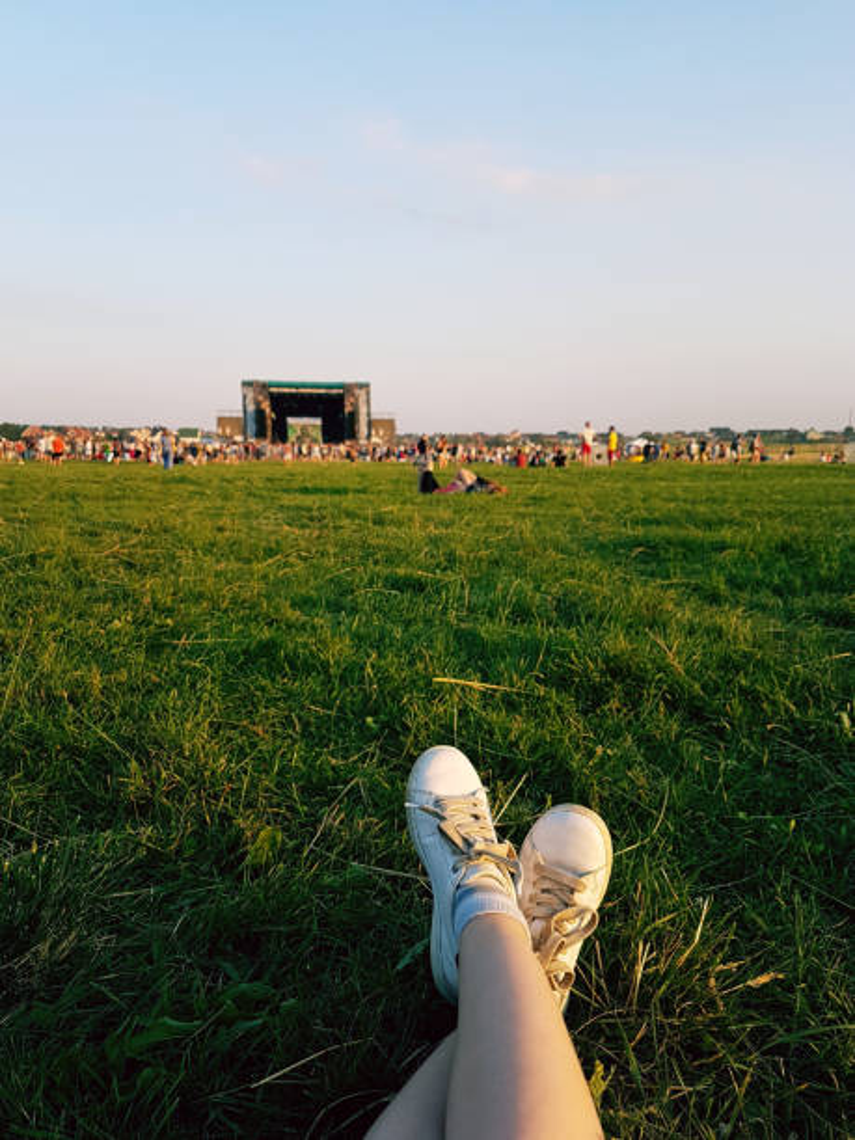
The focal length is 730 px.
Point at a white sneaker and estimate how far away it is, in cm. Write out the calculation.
Pixel: (455, 848)
Edges: (446, 746), (455, 999)
Size in the image = √((455 − 446)² + (999 − 746)²) = 253 px
True size ≈ 23.0 cm
Distance = focal length × true size / size in the image = 730 × 23.0 / 253 = 66.4 cm
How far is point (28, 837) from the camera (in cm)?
67.2
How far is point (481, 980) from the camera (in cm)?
50.3
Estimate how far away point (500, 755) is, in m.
0.831
